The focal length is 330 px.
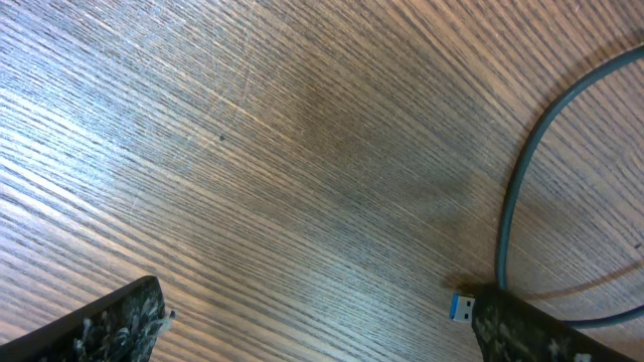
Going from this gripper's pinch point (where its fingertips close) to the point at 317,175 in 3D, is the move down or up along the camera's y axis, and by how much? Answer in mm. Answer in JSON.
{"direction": "up", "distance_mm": 36}

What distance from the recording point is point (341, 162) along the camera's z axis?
0.127 meters

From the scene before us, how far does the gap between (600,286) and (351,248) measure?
0.460 feet

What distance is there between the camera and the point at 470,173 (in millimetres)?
135

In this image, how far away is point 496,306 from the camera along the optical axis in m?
0.084

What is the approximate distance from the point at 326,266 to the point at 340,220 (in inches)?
0.99

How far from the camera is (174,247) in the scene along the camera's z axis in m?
0.137

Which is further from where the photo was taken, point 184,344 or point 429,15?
point 184,344

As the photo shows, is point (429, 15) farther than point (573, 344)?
Yes

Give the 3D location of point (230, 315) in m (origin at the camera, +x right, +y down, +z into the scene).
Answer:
(-0.044, 0.064, 0.157)

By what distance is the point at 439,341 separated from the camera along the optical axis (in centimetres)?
17.9

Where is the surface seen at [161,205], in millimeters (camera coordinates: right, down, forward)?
(-63, 9, 128)

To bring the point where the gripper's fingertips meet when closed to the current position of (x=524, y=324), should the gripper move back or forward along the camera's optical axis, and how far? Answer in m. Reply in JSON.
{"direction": "back", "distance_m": 0.023}

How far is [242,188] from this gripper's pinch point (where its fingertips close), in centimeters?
5.4

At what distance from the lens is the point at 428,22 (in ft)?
0.355

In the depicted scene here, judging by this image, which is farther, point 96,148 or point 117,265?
point 117,265

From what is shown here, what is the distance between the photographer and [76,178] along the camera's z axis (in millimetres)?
120

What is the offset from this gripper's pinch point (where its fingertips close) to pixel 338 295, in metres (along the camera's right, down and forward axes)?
(0.009, 0.021, 0.062)

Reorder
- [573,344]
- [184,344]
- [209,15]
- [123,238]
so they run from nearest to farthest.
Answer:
[573,344] < [209,15] < [123,238] < [184,344]

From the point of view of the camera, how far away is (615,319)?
18.6cm

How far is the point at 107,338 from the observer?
0.072 meters

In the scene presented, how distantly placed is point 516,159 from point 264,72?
0.106 metres

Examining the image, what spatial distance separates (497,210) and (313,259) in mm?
85

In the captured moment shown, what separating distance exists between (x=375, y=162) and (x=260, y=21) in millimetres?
65

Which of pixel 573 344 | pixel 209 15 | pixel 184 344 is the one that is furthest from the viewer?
pixel 184 344

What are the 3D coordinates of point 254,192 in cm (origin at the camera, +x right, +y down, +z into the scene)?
(-2.7, 0.4, 12.9)

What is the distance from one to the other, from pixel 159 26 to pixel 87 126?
0.044 meters
